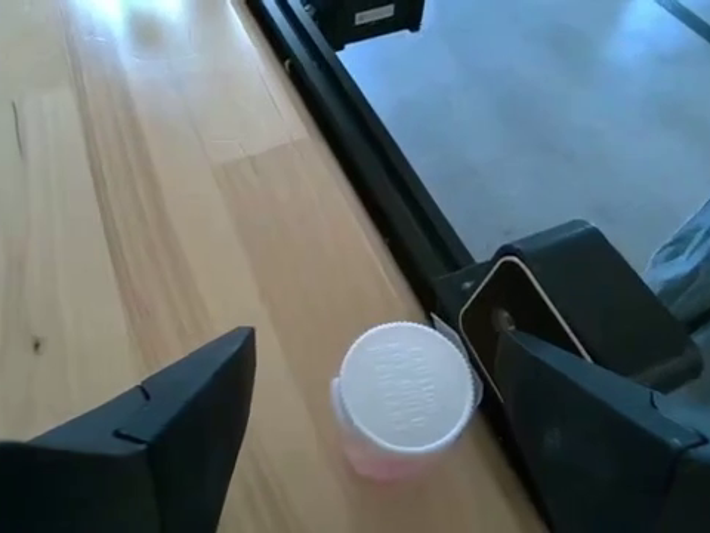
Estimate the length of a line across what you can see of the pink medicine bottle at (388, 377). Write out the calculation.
Real span: about 2.7 cm
Endpoints: (362, 334), (436, 458)
Span in pixels = sqrt((436 - 362)^2 + (458 - 334)^2) = 144 px
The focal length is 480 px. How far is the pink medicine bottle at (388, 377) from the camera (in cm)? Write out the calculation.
Distance from the camera = focal length * real span / span in pixels = 480 * 2.7 / 144 = 9.0 cm
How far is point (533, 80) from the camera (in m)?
1.456
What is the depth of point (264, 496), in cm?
14.0
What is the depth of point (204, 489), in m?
0.078
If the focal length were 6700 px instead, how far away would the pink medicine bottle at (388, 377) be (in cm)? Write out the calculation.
Distance from the camera = focal length * real span / span in pixels = 6700 * 2.7 / 144 = 125.6 cm
